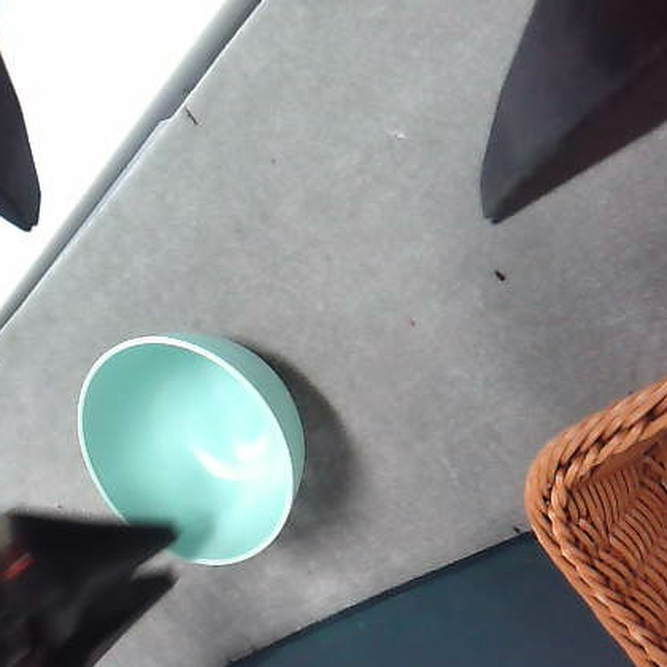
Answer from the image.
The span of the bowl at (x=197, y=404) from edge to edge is 11.6 cm.
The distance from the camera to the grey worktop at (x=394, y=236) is 31.7 cm.
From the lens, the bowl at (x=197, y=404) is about 39.4 cm away.
